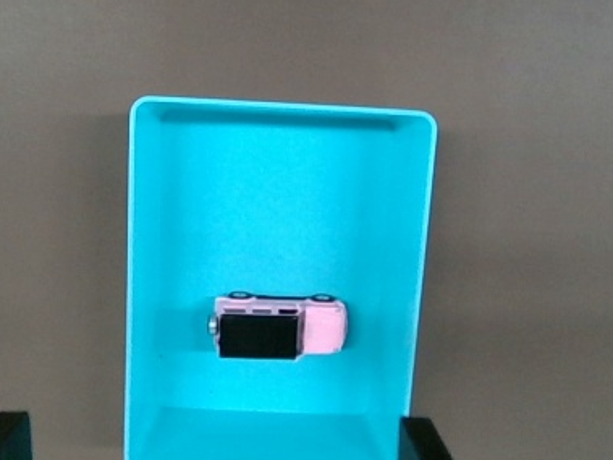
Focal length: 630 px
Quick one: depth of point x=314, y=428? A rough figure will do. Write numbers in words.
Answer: Twenty-three inches.
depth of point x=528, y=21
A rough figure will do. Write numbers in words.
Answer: Twenty-two inches.
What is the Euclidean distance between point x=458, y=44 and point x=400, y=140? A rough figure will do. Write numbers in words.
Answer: Four inches.
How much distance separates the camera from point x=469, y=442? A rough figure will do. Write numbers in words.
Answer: Twenty-five inches.
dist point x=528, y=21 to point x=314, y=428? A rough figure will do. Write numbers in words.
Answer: Sixteen inches.
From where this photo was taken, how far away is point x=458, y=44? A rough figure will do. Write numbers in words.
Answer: Twenty-two inches.
